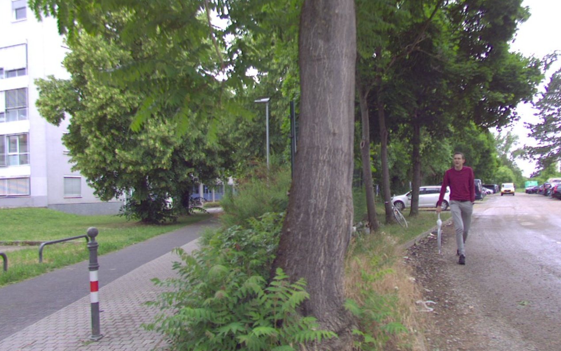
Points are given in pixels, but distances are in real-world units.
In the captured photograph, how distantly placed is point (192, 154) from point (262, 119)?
324 centimetres

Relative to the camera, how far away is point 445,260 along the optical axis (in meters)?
7.95

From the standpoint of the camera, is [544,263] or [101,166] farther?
[101,166]

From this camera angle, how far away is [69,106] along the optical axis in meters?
18.3

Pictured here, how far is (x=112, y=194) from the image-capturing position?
18902 millimetres

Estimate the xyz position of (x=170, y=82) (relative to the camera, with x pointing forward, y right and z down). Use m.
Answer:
(4.24, -1.03, -0.85)

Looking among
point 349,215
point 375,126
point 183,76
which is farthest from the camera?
point 375,126

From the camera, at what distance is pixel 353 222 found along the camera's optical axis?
3.40 m

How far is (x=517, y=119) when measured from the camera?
1763cm

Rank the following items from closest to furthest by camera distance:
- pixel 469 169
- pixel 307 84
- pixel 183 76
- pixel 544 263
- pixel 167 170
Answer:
pixel 307 84 < pixel 183 76 < pixel 544 263 < pixel 469 169 < pixel 167 170

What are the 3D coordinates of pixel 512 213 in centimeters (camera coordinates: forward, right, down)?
(2120, 1142, 179)

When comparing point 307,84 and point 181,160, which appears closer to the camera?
point 307,84

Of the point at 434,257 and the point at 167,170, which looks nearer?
the point at 434,257

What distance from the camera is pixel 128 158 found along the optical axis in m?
16.9

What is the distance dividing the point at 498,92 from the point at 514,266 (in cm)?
1047

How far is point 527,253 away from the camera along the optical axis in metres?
8.68

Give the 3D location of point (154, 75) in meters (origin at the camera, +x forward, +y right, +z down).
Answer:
(4.02, -1.13, -0.87)

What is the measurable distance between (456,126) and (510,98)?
2.01m

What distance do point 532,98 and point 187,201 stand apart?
64.8 ft

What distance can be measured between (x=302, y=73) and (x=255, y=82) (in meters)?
0.89

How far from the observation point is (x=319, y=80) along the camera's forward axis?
3.47 metres

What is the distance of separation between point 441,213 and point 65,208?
3004cm

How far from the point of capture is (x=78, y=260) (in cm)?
922
